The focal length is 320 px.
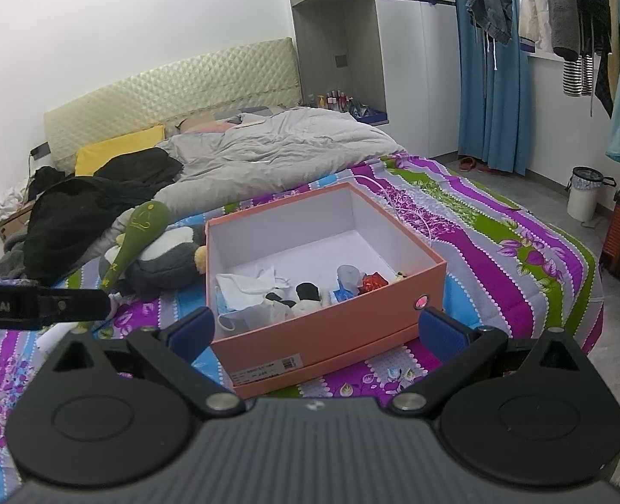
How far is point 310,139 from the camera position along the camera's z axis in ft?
3.811

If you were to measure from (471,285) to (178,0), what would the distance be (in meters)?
2.268

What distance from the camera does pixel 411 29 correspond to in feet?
5.389

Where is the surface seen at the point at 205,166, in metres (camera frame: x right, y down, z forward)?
(-0.368, -0.296, 1.046)

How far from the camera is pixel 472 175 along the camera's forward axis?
2.092 metres

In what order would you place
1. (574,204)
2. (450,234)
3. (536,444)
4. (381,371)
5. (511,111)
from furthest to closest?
1. (511,111)
2. (574,204)
3. (450,234)
4. (381,371)
5. (536,444)

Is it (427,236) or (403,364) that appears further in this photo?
(427,236)

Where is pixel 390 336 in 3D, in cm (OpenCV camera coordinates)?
(10.8, 11.4, 40.9)

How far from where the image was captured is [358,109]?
6.432ft

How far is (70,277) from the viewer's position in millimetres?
691

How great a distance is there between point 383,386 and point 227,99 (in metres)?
2.003

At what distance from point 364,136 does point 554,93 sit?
1520mm

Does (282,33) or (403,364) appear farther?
(282,33)

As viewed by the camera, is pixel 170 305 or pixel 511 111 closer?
pixel 170 305

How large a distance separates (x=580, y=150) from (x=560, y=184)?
315 mm

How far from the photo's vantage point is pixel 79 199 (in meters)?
0.730

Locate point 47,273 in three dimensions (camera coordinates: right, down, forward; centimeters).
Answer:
(-72.9, 7.3, 66.5)

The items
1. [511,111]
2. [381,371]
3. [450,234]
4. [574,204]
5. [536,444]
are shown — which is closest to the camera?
[536,444]

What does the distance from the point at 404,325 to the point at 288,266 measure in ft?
0.971

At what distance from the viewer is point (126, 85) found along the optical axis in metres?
1.589

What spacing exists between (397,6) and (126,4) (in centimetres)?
177.9

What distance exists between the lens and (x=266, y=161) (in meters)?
1.025

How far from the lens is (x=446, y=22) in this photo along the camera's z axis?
1686 mm
